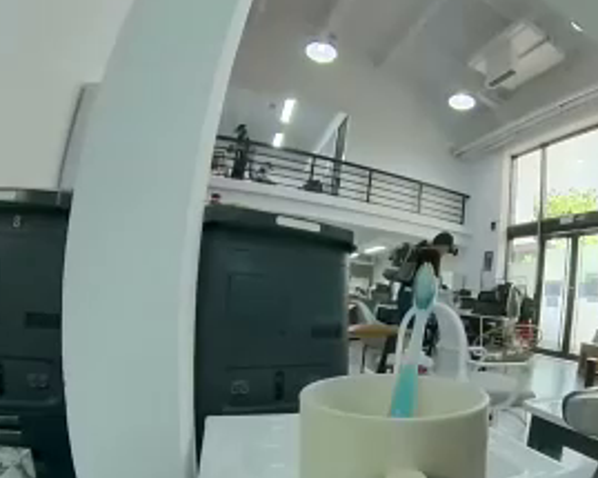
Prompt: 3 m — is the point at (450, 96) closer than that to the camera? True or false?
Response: false

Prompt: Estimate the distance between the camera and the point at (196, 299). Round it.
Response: 0.9 m

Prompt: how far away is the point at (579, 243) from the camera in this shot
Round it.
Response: 4.6 m

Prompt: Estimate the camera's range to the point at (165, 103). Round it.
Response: 0.6 m

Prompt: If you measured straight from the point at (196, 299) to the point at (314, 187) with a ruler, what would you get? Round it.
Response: 5.7 m

